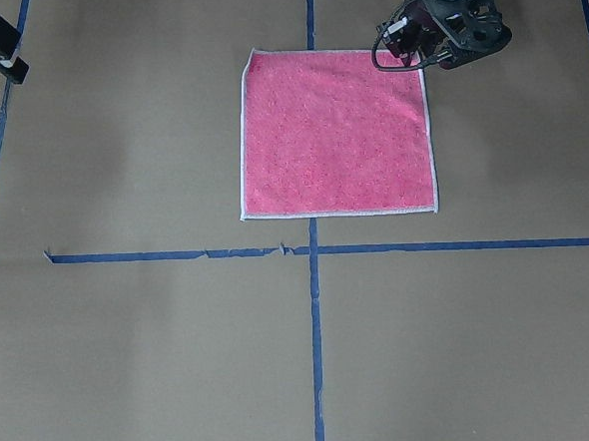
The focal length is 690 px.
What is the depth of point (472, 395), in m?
0.774
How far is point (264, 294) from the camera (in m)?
0.811
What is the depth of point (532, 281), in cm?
83.2
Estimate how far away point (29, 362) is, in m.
0.768
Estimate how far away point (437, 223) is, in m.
0.853
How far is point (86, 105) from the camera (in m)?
0.899
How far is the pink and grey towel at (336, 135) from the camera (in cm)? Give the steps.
True size ~ 24.9 cm
Opposite edges: (241, 135), (432, 135)
Apparent size = 432 - 241 = 191 px
Depth = focal length * true size / apparent size = 690 * 24.9 / 191 = 90.0 cm
